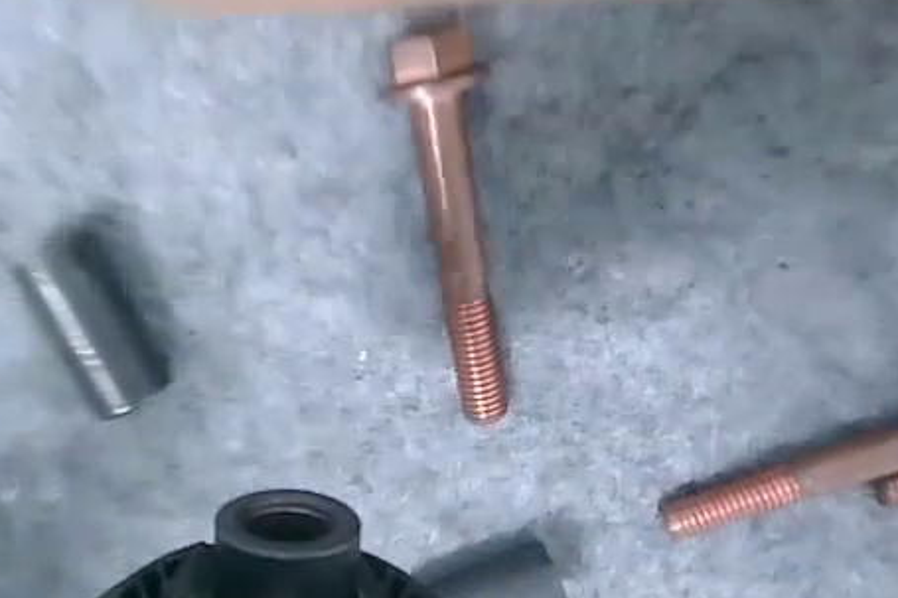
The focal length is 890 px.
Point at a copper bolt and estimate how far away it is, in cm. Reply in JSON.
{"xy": [437, 70], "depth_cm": 15.1}
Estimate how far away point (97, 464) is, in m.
0.20
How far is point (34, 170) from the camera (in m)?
0.17
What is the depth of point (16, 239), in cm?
18.0
